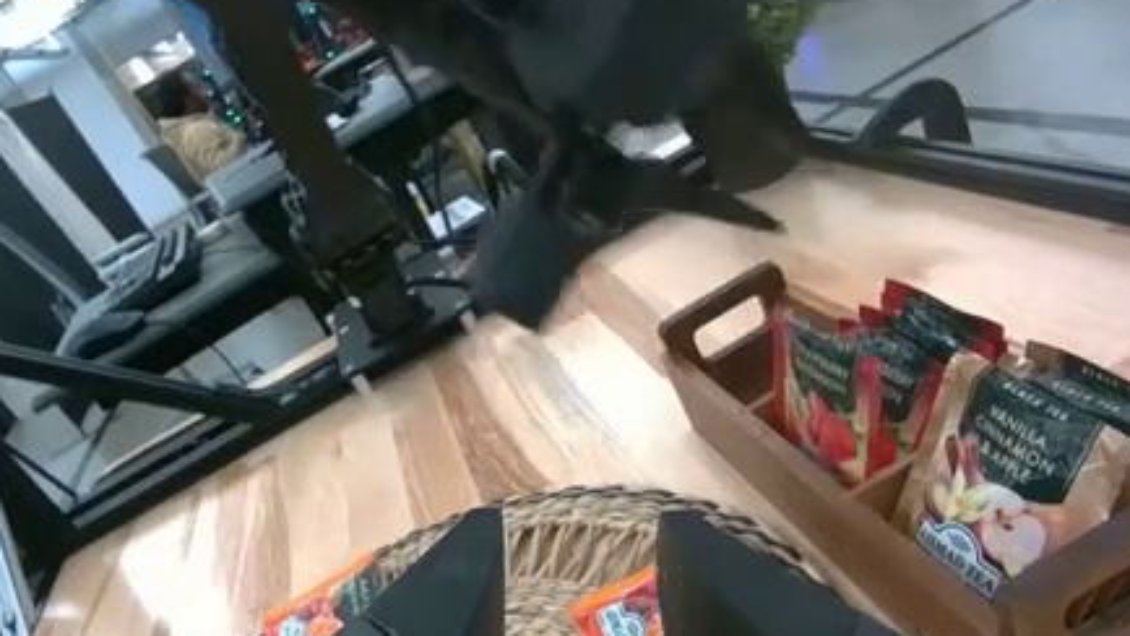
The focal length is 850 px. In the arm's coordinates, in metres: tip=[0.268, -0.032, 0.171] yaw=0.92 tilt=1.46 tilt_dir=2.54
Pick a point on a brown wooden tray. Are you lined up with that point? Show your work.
Brown wooden tray: at (1110, 582)
Where the gripper would land if it went straight down: below the picture
Error right in the picture ≈ 0.103 m
Error up in the picture ≈ 0.083 m
Picture right, in the arm's axes = (cos(yaw), sin(yaw)) = (cos(0.92), sin(0.92)) = (0.606, 0.796)
Picture up, in the arm's axes = (-sin(yaw), cos(yaw)) = (-0.796, 0.606)
Move = error right · picture right + error up · picture up = 0.103 · (0.606, 0.796) + 0.083 · (-0.796, 0.606) = (-0.004, 0.132) m
Target = tip + move = (0.268, -0.032) + (-0.004, 0.132) = (0.264, 0.100) m
Length of the move = √((-0.004)² + 0.132²) = 0.132 m
Lined up (within 0.02 m)? 0.132 ≥ 0.02, so no
